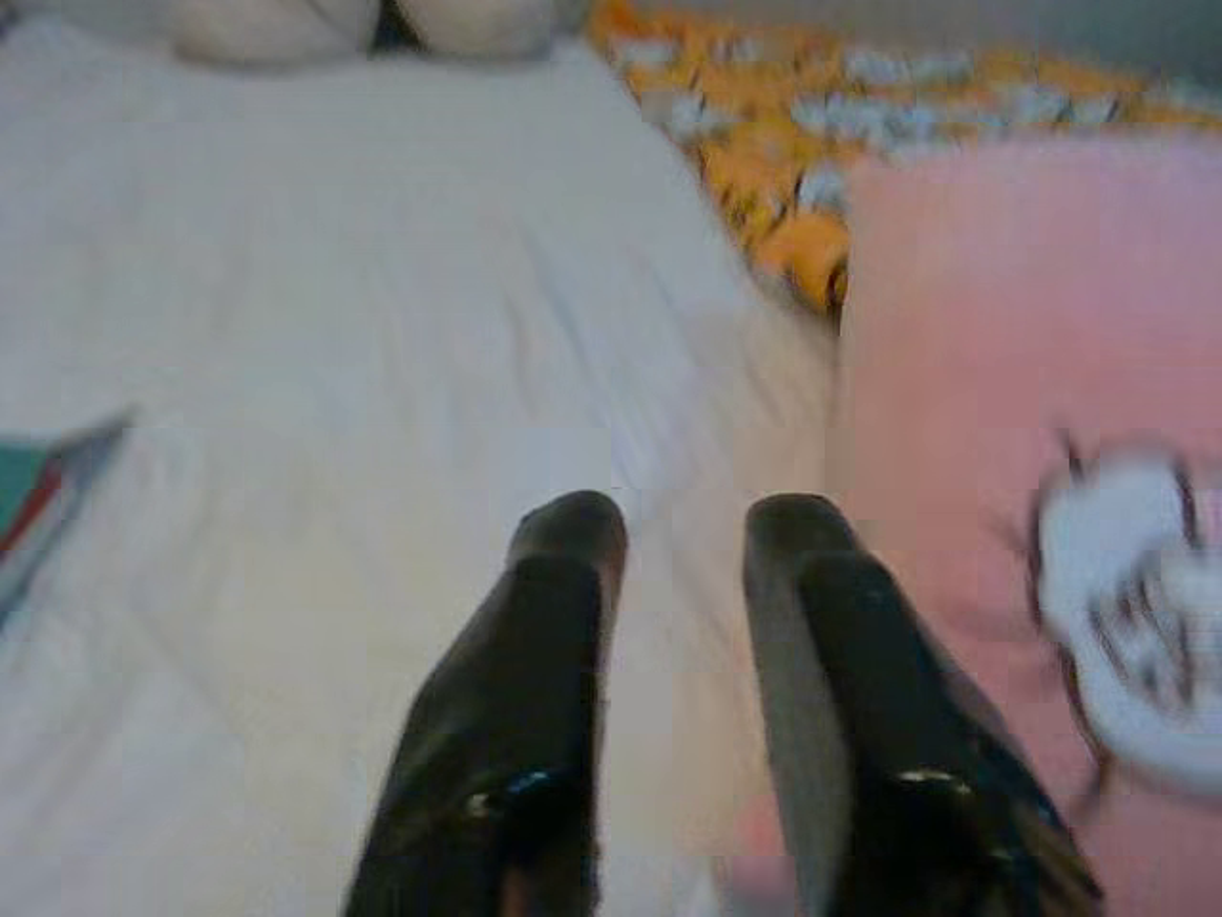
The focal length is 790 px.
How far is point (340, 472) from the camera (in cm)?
37.7
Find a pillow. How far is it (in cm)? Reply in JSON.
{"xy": [44, 478], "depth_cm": 33.3}
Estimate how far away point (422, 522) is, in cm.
35.6
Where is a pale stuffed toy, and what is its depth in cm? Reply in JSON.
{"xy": [273, 33], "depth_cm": 94.1}
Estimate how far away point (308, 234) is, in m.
0.595
